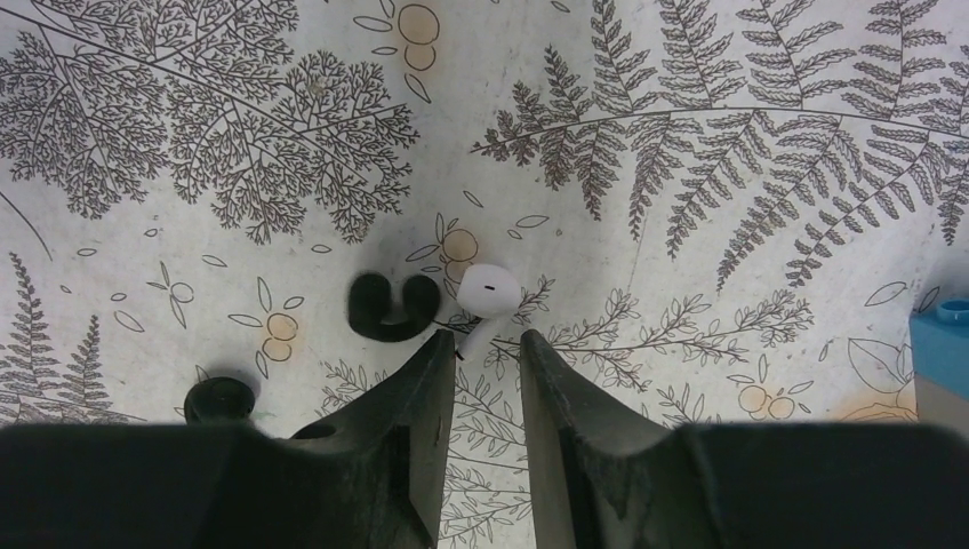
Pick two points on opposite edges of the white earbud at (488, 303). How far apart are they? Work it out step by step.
Actual size ≈ 2.4 cm
Opposite edges: (488, 264), (488, 342)
Apparent size = 342 - 264 = 78 px
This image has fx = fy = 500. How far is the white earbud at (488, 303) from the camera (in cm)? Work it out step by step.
Distance = focal length · actual size / apparent size = 500 · 2.4 / 78 = 15.4 cm
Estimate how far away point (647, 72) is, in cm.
13.2
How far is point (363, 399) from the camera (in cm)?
9.2
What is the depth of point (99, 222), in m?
0.144
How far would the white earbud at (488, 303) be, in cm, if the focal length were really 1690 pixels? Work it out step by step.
Distance = focal length · actual size / apparent size = 1690 · 2.4 / 78 = 52.0 cm
